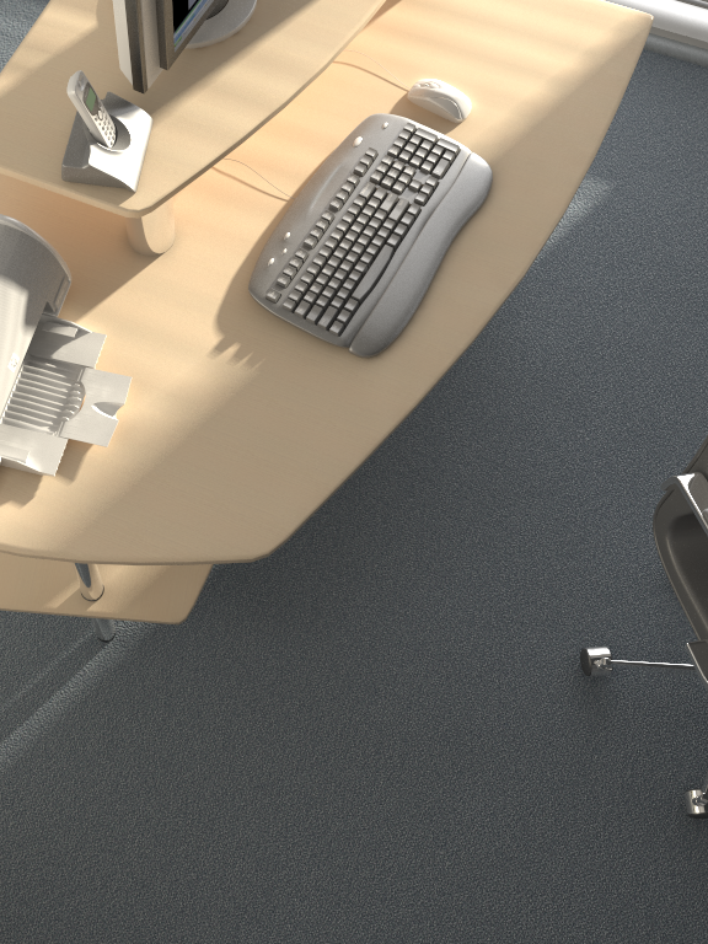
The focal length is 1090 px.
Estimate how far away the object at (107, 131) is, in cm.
165.4
